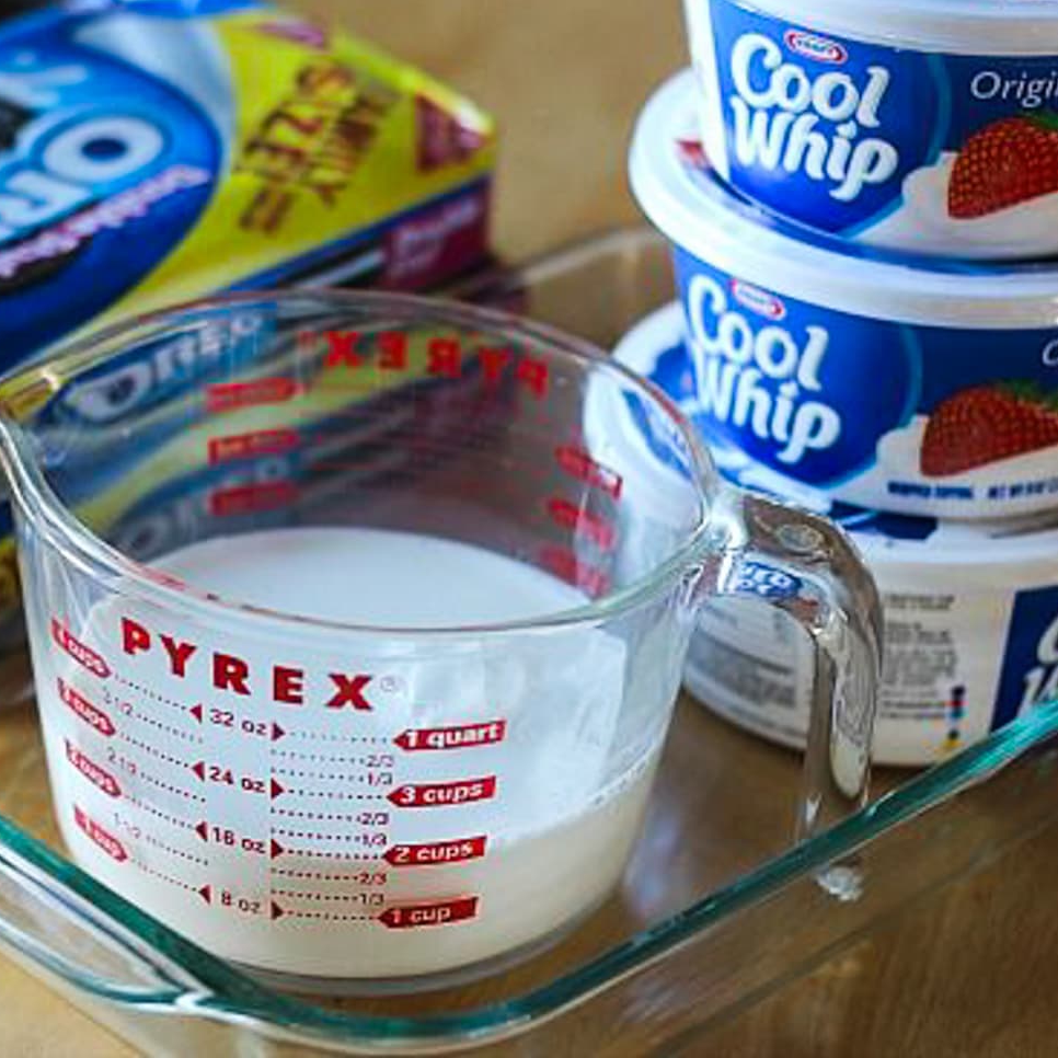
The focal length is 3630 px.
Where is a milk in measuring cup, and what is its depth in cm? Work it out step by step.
Position in the image: (347, 755)
Opposite edges: (47, 729), (648, 784)
Span in the image = sqrt((648 - 47)^2 + (784 - 729)^2) = 604 px
Actual span: about 12.1 cm
Distance = focal length * actual span / span in the image = 3630 * 12.1 / 604 = 72.7 cm
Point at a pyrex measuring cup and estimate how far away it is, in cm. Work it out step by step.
Position in the image: (349, 705)
Opposite edges: (21, 561), (869, 705)
Span in the image = sqrt((869 - 21)^2 + (705 - 561)^2) = 860 px
Actual span: about 17.5 cm
Distance = focal length * actual span / span in the image = 3630 * 17.5 / 860 = 73.9 cm
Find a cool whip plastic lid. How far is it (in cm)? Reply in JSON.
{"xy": [977, 541], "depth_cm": 77.8}
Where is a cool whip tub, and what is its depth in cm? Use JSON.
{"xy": [961, 597], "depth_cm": 77.8}
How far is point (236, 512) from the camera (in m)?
0.859
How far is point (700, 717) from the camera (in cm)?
83.4
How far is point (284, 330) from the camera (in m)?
0.838
